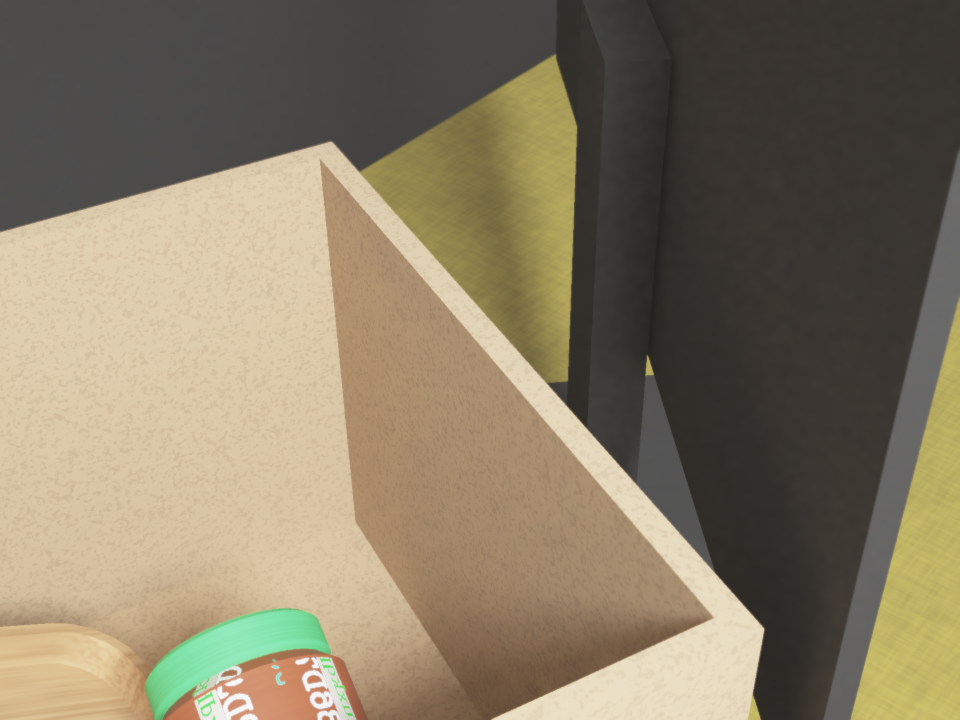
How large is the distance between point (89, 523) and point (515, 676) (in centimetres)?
21.1

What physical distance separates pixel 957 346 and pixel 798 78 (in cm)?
49.9

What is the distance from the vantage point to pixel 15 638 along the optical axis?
0.524 metres

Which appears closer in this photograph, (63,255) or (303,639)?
(303,639)

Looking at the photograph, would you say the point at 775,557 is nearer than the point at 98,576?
Yes

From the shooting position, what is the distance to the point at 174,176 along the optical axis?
1.229 m

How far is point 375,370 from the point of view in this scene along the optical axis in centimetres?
60.4

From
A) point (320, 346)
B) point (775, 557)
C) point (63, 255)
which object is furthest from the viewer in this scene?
point (320, 346)

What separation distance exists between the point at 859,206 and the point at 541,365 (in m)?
0.488

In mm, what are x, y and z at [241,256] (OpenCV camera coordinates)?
(-101, -44, 590)

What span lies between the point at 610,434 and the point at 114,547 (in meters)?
0.236

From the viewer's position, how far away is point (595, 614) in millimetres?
466

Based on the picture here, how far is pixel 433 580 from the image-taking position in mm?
625

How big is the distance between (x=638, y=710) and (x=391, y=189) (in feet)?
2.088

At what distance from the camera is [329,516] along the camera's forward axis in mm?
707

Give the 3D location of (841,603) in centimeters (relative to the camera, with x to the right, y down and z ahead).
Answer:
(9.6, 6.5, 37.2)

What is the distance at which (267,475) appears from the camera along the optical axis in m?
0.670

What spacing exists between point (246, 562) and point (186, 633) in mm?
50

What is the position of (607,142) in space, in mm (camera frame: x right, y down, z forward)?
(49, -84, 537)

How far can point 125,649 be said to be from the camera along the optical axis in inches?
21.65

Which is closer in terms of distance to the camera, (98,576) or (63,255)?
(63,255)

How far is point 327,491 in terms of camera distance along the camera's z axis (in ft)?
2.284

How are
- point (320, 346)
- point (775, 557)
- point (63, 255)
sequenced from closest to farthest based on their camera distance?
point (775, 557)
point (63, 255)
point (320, 346)
